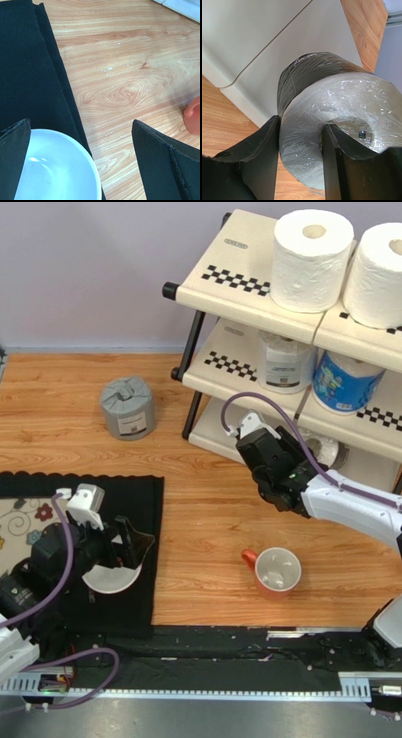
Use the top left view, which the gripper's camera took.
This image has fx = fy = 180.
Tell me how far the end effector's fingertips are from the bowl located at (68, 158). 5.3 centimeters
